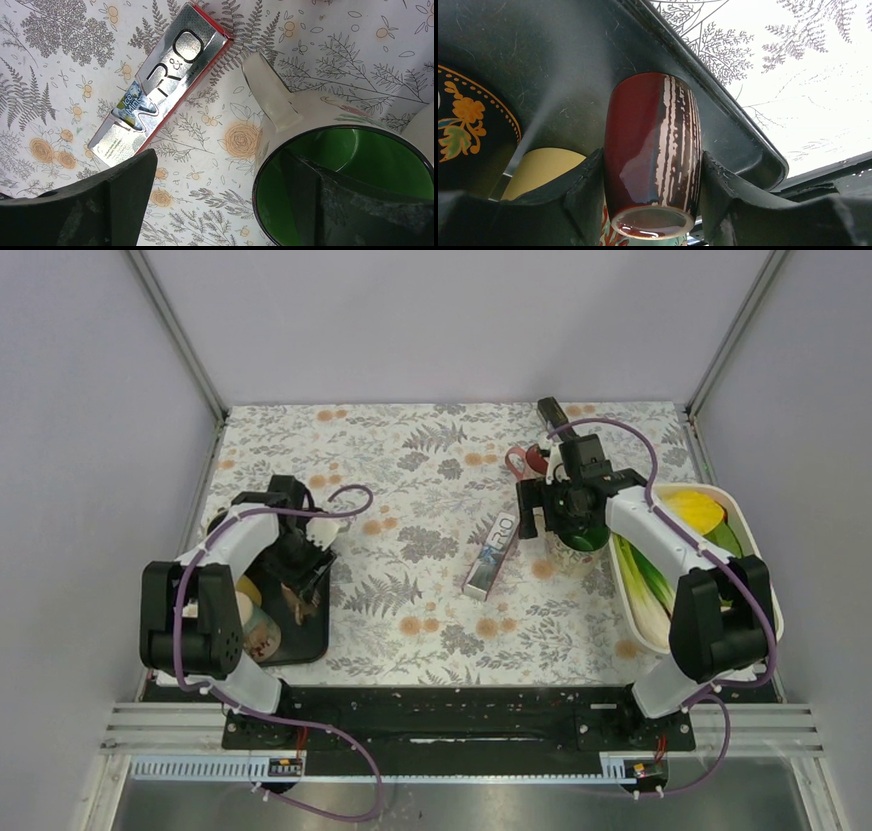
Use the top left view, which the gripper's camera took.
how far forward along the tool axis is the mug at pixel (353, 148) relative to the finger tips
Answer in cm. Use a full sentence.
Depth-wise, along the approach, the mug at pixel (353, 148) lies in front of the fingers by 4.2 cm.

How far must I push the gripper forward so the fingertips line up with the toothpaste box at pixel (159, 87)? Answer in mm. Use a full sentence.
Moving straight along its axis, the tool tip reaches the level of the toothpaste box at pixel (159, 87) after 74 mm.

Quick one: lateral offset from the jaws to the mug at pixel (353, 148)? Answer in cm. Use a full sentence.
The lateral move that lines the hand up with the mug at pixel (353, 148) is 13.5 cm right.

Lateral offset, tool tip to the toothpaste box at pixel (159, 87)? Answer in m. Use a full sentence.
Measured sideways from the fingers, the position of the toothpaste box at pixel (159, 87) is 0.054 m left.

